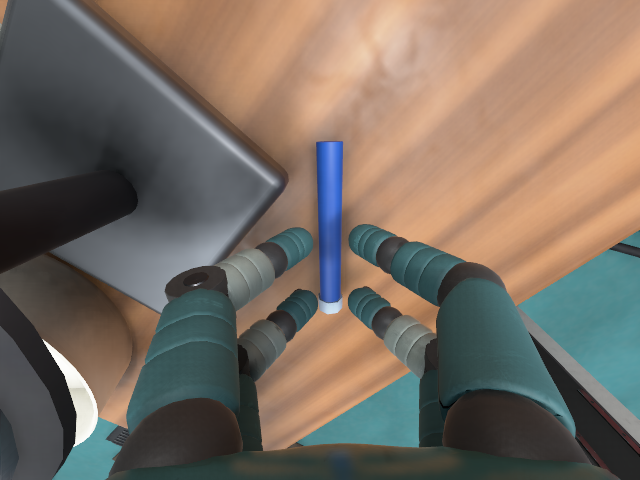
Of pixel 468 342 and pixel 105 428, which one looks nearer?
pixel 468 342

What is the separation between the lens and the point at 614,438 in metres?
0.460

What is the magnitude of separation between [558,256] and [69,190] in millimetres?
296

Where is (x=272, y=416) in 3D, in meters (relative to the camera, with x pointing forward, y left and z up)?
(0.272, 0.053, -0.198)

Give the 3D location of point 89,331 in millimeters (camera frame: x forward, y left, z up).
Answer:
(177, 168, -67)

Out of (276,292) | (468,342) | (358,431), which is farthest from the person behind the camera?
(358,431)

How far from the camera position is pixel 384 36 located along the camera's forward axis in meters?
0.126

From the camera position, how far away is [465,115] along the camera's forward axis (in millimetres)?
141

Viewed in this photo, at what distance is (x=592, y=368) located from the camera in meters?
1.419

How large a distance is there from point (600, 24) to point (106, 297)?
362 millimetres

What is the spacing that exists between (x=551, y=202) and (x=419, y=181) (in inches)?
3.60

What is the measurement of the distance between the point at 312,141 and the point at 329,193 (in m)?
0.034

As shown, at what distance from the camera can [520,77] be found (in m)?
0.133

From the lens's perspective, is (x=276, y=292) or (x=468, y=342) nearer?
(x=468, y=342)

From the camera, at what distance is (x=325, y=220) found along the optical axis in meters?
0.154

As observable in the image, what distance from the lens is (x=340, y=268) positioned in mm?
174

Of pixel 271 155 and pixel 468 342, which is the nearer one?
pixel 468 342

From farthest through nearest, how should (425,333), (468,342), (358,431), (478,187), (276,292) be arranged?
(358,431) → (276,292) → (478,187) → (425,333) → (468,342)

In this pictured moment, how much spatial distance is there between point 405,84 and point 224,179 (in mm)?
113

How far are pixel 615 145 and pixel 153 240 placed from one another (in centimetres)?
28.6

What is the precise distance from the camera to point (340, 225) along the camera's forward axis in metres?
0.159

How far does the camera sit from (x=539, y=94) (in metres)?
0.136

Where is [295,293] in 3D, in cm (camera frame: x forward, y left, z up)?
(13.0, 1.3, -2.9)
